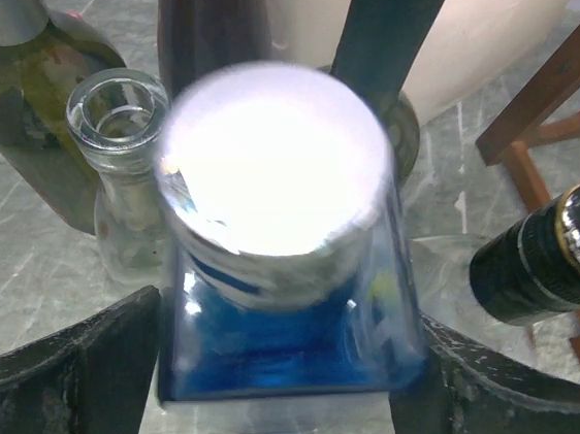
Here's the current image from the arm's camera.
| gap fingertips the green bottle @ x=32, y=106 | 13 cm |
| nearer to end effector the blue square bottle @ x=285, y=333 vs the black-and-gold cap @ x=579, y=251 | The blue square bottle |
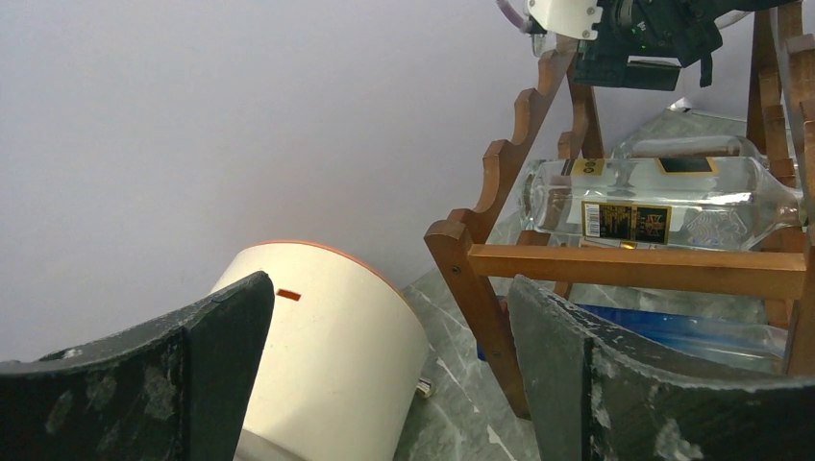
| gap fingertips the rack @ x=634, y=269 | 16 cm |
